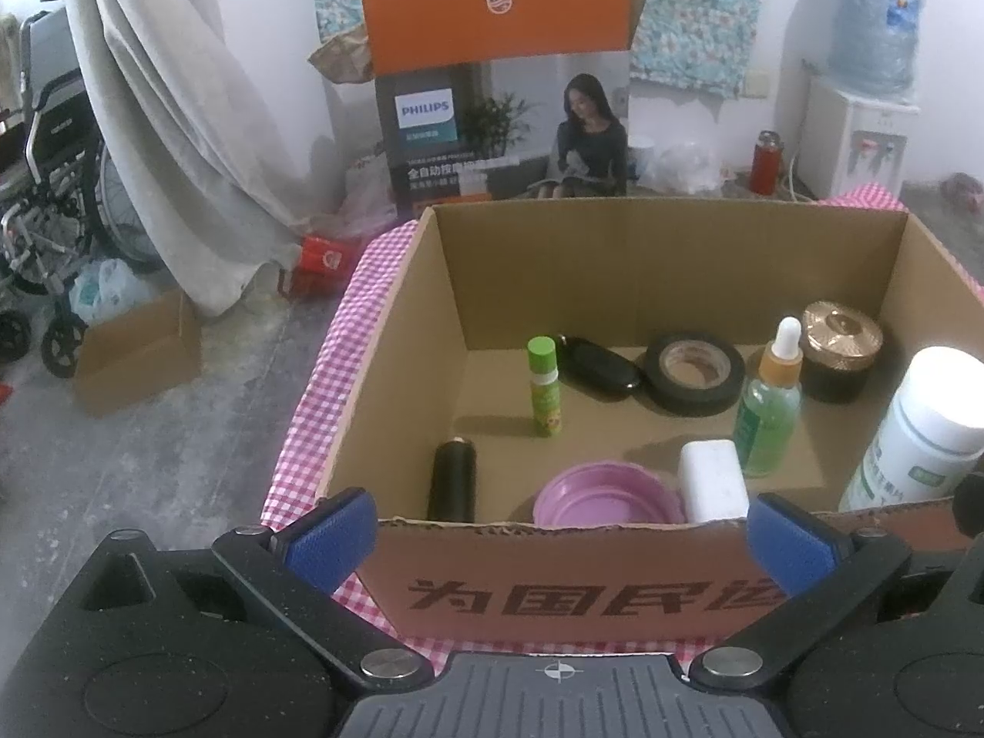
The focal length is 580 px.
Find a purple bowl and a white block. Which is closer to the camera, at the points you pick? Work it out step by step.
Purple bowl: at (607, 508), depth ≈ 28.3 cm
White block: at (711, 489), depth ≈ 24.7 cm
Depths: 24.7 < 28.3
Answer: white block
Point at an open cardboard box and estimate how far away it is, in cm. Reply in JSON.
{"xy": [938, 285], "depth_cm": 28.0}
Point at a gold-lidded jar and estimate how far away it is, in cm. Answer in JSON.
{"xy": [842, 350], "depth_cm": 31.5}
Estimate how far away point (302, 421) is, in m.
0.34
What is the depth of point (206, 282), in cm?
108.1
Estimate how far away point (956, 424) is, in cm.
18.9
